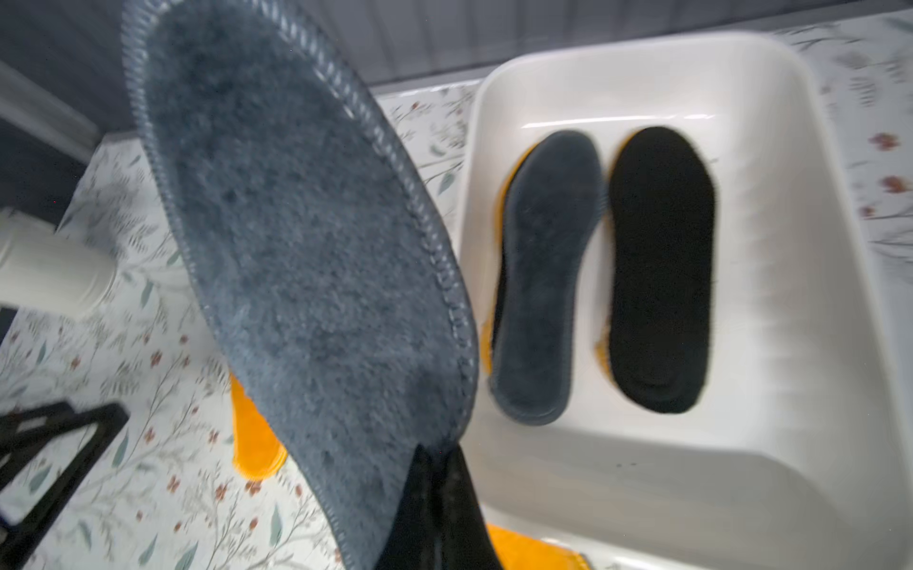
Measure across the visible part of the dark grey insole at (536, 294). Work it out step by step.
Actual span ≈ 25.8 cm
Opposite edges: (513, 418), (568, 130)
Span in the image = √((568 − 513)² + (418 − 130)²) = 293 px
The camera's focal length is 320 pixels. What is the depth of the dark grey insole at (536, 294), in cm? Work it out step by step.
Depth = focal length × actual span / span in the image = 320 × 25.8 / 293 = 28.2 cm
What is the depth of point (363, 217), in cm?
7.6
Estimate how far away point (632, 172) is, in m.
0.28
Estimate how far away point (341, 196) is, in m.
0.08
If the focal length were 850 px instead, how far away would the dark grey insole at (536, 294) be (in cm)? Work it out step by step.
Depth = focal length × actual span / span in the image = 850 × 25.8 / 293 = 74.8 cm
